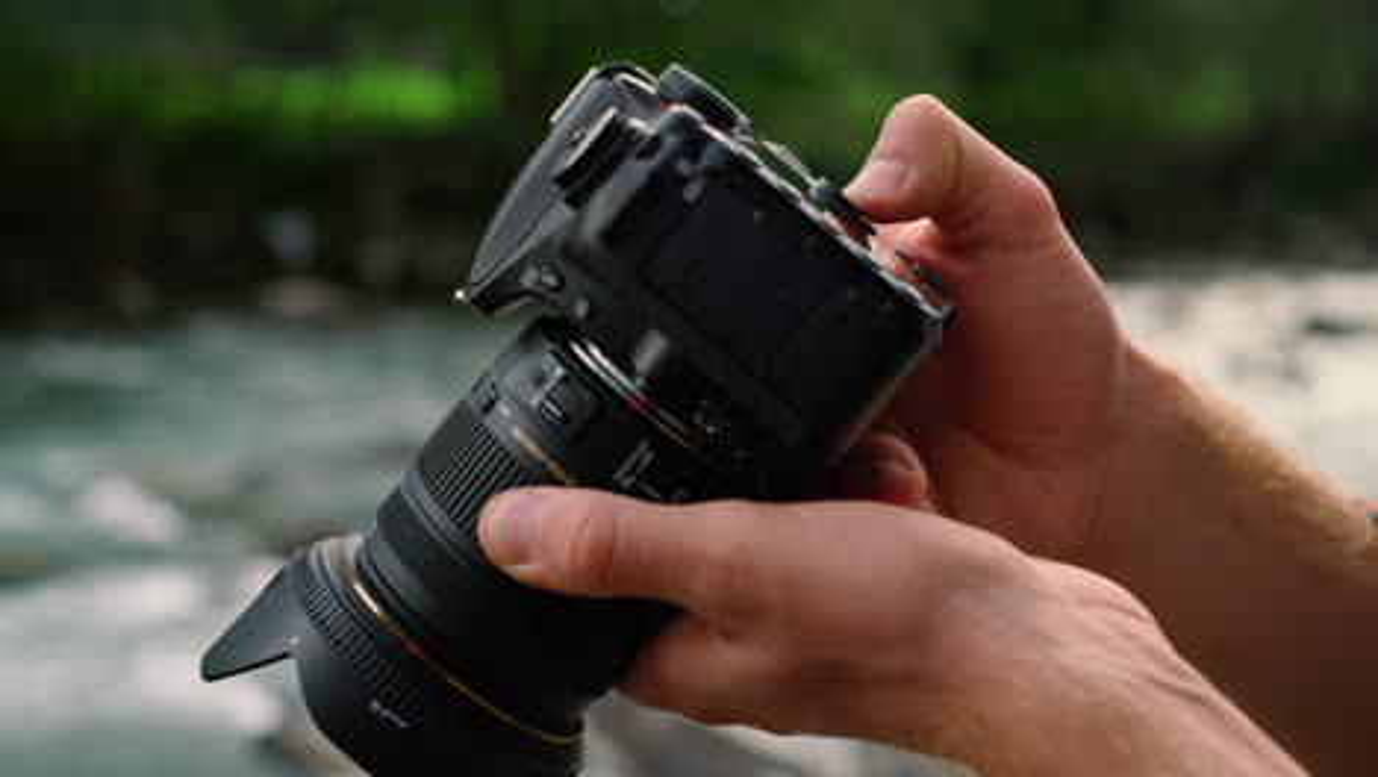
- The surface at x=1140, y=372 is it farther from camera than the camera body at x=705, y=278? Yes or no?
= yes
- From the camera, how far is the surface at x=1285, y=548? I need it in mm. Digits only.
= 669
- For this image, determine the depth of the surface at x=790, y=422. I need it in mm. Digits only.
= 546
